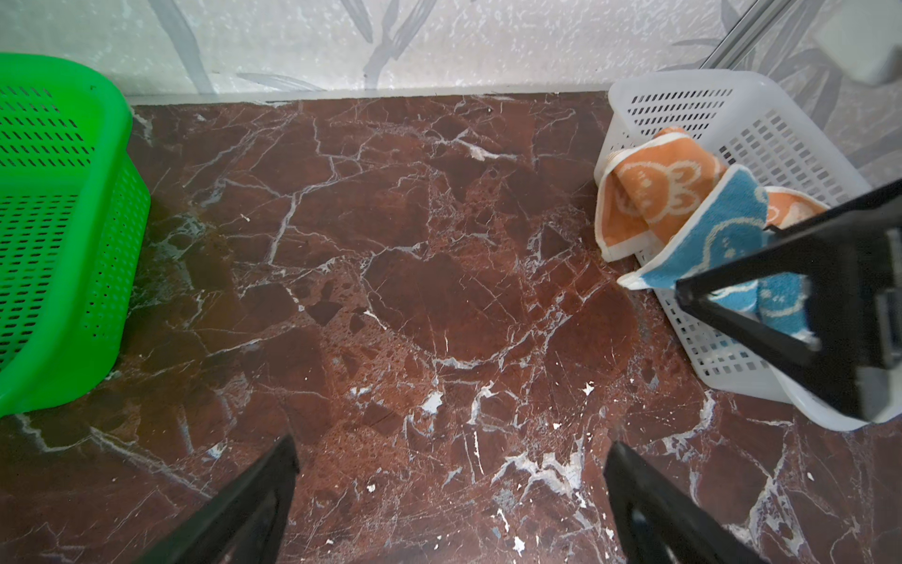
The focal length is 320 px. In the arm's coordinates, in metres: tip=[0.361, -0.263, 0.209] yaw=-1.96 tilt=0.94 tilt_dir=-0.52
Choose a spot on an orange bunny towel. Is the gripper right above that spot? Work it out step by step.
Orange bunny towel: pixel (656, 181)
Spot straight below the gripper: (404, 454)
Offset right in the image ~ 0.177 m
Offset up in the image ~ 0.178 m
Image right, in the arm's axes = (cos(yaw), sin(yaw)) = (cos(-1.96), sin(-1.96)) = (-0.379, -0.925)
Image up, in the arm's axes = (-sin(yaw), cos(yaw)) = (0.925, -0.379)
Move = offset right * image right + offset up * image up = 0.177 * (-0.379, -0.925) + 0.178 * (0.925, -0.379) = (0.098, -0.231) m
Target = tip + move = (0.361, -0.263) + (0.098, -0.231) = (0.459, -0.494) m
Length of the move = sqrt(0.098**2 + (-0.231)**2) = 0.251 m
Lined up (within 0.02 m)? 0.251 >= 0.02, so no
